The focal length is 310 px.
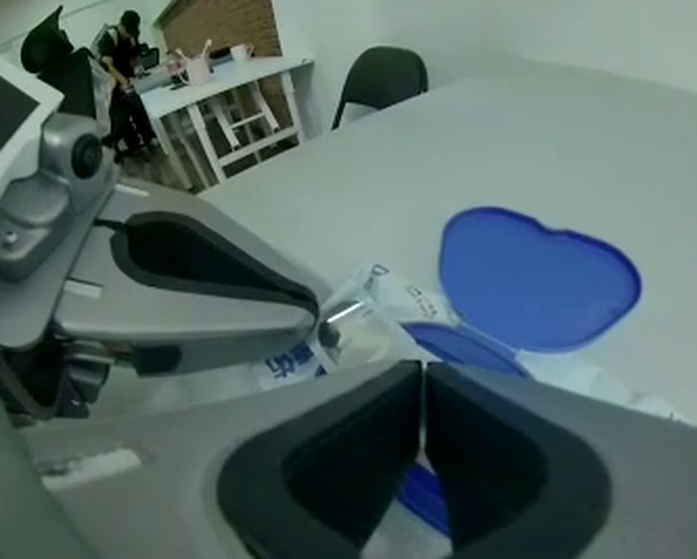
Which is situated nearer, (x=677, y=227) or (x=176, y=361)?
(x=176, y=361)

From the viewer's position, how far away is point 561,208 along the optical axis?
22.5 cm

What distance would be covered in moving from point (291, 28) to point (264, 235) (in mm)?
1158

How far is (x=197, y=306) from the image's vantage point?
0.402ft

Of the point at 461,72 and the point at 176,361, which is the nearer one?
the point at 176,361

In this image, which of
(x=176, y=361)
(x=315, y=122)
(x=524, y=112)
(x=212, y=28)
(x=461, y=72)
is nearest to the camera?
(x=176, y=361)

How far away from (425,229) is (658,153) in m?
0.303

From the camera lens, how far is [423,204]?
274 mm

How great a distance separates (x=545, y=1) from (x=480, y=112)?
43.3cm

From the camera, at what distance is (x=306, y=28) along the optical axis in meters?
0.924

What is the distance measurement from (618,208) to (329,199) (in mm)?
275

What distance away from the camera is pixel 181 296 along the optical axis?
0.121 m

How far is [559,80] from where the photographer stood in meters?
0.428

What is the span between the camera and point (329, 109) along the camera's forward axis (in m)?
1.130

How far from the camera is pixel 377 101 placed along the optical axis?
0.797 meters

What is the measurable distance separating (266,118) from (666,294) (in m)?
1.261

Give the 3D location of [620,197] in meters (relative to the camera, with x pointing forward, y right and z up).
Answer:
(0.210, 0.244, 0.063)

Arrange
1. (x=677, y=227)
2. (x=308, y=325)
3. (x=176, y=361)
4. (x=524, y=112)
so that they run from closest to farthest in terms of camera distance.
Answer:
(x=176, y=361), (x=308, y=325), (x=677, y=227), (x=524, y=112)

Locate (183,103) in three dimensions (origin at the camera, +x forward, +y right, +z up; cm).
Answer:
(88.3, -55.2, 51.7)

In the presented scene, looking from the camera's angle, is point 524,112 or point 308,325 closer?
point 308,325

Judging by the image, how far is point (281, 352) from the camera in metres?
0.150

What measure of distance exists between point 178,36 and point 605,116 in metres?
4.834

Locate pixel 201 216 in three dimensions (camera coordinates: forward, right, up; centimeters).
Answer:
(15.4, -7.3, 2.8)
